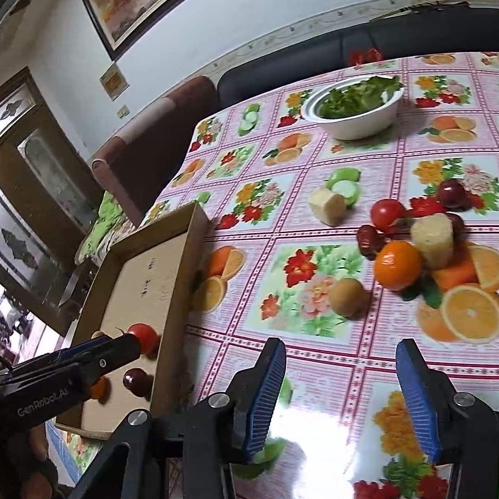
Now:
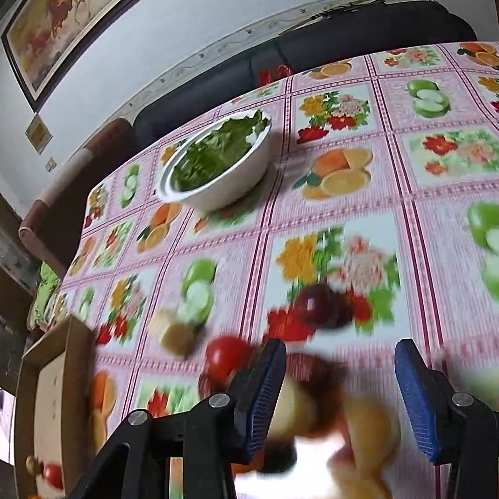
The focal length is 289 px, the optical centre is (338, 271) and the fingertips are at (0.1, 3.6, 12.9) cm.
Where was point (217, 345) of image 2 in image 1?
[385, 203]
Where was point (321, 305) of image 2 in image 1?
[457, 189]
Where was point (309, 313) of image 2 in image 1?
[449, 193]
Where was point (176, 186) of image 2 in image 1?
[320, 115]
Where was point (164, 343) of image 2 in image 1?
[324, 209]
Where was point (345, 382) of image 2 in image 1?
[468, 239]
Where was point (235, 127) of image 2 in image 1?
[378, 83]
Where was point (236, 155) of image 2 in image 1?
[376, 103]
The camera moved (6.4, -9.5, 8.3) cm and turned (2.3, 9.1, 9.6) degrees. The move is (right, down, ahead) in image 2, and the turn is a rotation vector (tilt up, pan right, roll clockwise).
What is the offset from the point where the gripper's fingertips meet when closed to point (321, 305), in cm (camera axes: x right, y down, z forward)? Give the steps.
In image 1: (457, 189)
Lens distortion: too large to triangulate
Estimated depth ≈ 16.4 cm
Right of the camera = (x − centre x) × depth ÷ focal length = (321 − 338) × 16.4 ÷ 289 = -1.0 cm
Down from the camera = (y − centre y) × depth ÷ focal length = (305 − 271) × 16.4 ÷ 289 = 1.9 cm
From the fingertips = (right, down, depth) − fingertips = (-1.0, 1.9, 16.4) − (0.1, 3.6, 12.9) = (-1.1, -1.7, 3.5) cm
Between the fingers? no
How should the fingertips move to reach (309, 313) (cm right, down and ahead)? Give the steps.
In image 1: (449, 193)
Lens distortion: too large to triangulate
Estimated depth ≈ 16.5 cm
Right of the camera = (x − centre x) × depth ÷ focal length = (309 − 338) × 16.5 ÷ 289 = -1.7 cm
Down from the camera = (y − centre y) × depth ÷ focal length = (313 − 271) × 16.5 ÷ 289 = 2.4 cm
From the fingertips = (right, down, depth) − fingertips = (-1.7, 2.4, 16.5) − (0.1, 3.6, 12.9) = (-1.8, -1.2, 3.6) cm
Between the fingers? no
